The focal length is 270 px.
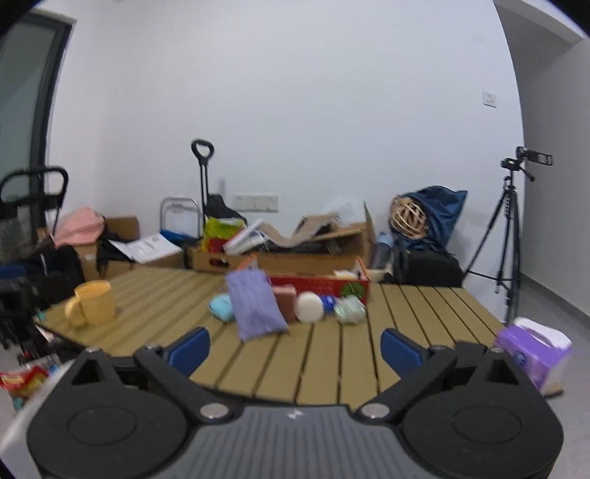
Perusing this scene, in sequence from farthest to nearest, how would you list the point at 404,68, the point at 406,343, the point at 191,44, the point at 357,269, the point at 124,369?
the point at 191,44, the point at 404,68, the point at 357,269, the point at 406,343, the point at 124,369

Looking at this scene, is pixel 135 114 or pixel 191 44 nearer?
pixel 191 44

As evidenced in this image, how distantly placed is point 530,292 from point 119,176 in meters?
2.951

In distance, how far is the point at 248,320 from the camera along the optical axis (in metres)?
0.510

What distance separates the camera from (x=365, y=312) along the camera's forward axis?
57.6cm

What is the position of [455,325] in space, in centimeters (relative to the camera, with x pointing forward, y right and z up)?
(54.8, 36.6, -13.5)

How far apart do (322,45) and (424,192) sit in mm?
977

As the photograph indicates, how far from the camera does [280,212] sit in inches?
56.33

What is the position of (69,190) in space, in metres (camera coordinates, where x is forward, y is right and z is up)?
(1.512, -1.747, 0.588)

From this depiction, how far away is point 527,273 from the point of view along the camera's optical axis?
4.384 ft

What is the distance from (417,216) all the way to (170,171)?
55.30 inches

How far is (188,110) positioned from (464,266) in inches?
71.47

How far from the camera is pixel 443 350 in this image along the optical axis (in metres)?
0.085

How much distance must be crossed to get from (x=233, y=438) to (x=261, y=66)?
1.658 m

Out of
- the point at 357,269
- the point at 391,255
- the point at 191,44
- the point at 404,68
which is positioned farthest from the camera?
the point at 191,44

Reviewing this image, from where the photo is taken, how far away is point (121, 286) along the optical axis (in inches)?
29.35

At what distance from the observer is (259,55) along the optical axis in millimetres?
1208

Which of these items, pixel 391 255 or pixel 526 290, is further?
pixel 526 290

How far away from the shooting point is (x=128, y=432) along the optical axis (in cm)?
4.2

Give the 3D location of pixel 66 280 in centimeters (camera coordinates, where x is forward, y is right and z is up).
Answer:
(93.8, -106.2, -6.4)

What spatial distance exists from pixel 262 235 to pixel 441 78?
1274mm

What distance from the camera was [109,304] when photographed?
1.729 ft

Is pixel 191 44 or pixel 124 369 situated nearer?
pixel 124 369
